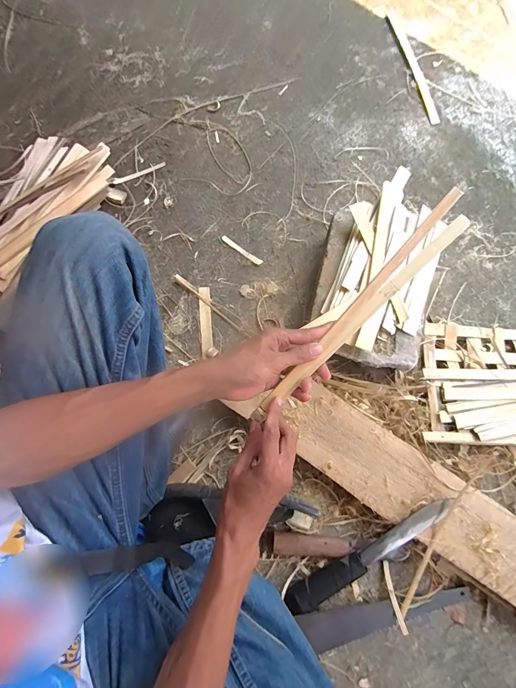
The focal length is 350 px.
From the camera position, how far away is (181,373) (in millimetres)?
380

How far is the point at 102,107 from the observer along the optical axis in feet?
2.721

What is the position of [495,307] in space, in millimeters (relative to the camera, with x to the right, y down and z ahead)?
(493, -76, 726)

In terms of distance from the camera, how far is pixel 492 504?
0.593m

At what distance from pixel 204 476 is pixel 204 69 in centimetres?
94.5

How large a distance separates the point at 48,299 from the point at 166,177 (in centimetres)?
55.2

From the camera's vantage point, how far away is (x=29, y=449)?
322 mm

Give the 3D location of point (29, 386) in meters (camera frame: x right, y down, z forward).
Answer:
(-0.239, 0.044, 0.366)

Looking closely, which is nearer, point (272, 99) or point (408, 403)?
point (408, 403)

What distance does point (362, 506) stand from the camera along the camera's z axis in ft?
2.038

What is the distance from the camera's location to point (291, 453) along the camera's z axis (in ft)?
1.349

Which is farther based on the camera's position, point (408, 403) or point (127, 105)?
point (127, 105)

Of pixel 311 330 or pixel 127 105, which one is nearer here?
pixel 311 330

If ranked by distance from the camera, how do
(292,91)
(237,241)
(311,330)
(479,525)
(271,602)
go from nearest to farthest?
(311,330) < (271,602) < (479,525) < (237,241) < (292,91)

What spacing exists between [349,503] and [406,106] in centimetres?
89.8

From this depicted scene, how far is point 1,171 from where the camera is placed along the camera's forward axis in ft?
2.553

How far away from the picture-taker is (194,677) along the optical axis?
0.311 metres

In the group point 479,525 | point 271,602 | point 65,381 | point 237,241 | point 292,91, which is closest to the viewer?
point 65,381

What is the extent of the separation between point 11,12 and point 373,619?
154.7 centimetres

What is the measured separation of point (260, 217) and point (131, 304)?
488 mm

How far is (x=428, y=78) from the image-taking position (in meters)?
0.849

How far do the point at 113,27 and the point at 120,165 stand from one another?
0.391 m

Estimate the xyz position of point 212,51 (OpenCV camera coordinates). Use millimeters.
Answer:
(-113, -725, 866)
